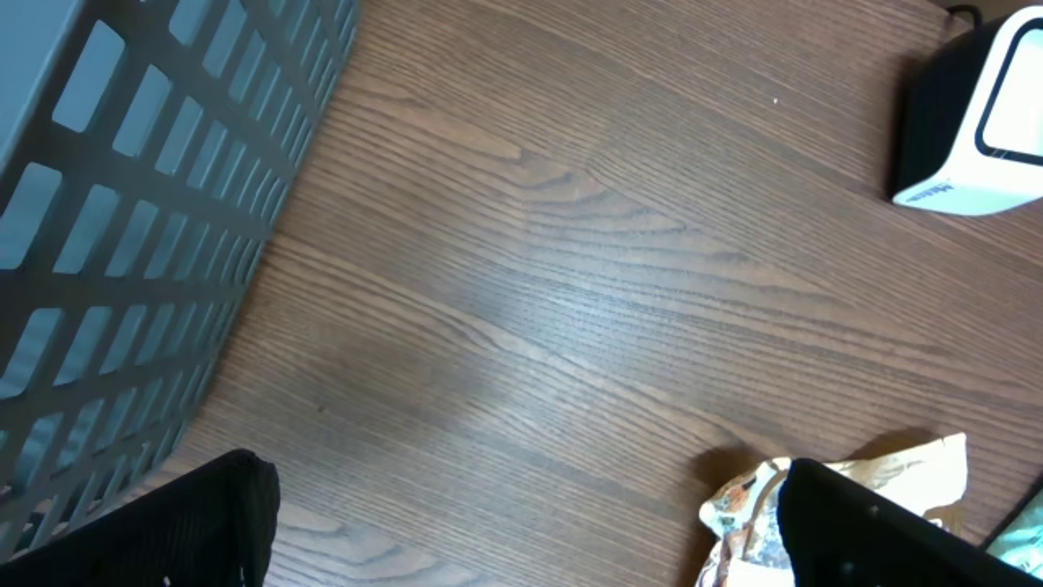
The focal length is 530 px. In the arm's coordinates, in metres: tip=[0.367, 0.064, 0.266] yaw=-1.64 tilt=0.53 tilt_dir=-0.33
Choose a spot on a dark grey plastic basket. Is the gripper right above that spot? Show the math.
Dark grey plastic basket: at (165, 92)
Going straight down, the gripper lands at: (462, 363)
Gap right in the image: about -0.099 m
Gap up in the image: about 0.097 m
Image right, in the arm's axes = (cos(yaw), sin(yaw)) = (cos(-1.64), sin(-1.64)) = (-0.069, -0.998)
Image up, in the arm's axes = (-sin(yaw), cos(yaw)) = (0.998, -0.069)
Move = gap right * image right + gap up * image up = -0.099 * (-0.069, -0.998) + 0.097 * (0.998, -0.069) = (0.104, 0.092) m
New position = tip + move = (0.367, 0.064) + (0.104, 0.092) = (0.471, 0.156) m
Length of the move = sqrt(0.104^2 + 0.092^2) = 0.139 m
Lined up (within 0.02 m)? 0.139 >= 0.02, so no
